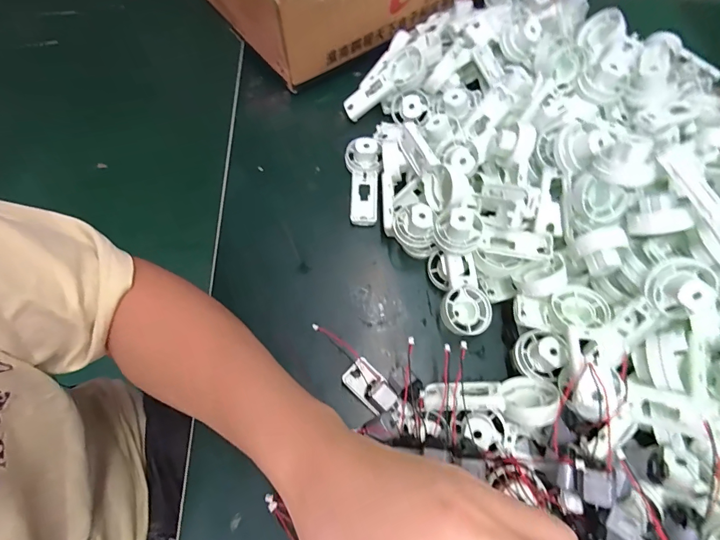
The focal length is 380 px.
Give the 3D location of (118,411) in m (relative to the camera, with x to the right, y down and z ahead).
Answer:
(-0.263, 0.154, 0.417)

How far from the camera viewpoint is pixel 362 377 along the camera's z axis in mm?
307

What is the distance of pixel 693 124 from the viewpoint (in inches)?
13.08

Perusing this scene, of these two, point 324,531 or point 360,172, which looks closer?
point 324,531

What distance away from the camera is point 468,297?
0.320m

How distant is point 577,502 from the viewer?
0.249 metres

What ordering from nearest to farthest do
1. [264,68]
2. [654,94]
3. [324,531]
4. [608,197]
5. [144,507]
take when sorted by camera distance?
[324,531] → [608,197] → [654,94] → [144,507] → [264,68]

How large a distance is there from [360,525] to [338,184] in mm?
300

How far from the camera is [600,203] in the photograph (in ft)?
0.973

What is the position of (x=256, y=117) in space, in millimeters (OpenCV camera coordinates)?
(-115, -169, 424)

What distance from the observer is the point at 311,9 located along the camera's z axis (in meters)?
0.362

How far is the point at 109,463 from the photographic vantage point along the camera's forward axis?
36.2 centimetres

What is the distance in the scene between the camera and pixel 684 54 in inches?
18.05

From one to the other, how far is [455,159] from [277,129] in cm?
20.2

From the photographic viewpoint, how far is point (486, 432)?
26.9 centimetres

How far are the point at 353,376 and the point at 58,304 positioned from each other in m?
0.202

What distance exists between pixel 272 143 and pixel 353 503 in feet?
1.163

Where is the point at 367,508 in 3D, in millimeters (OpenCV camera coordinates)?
(3, 99, 159)

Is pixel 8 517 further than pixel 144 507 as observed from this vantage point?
No

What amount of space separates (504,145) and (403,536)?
296 mm

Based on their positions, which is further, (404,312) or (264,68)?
(264,68)

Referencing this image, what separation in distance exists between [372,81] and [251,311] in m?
0.268

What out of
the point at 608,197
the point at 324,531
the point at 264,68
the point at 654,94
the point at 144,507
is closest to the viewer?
the point at 324,531
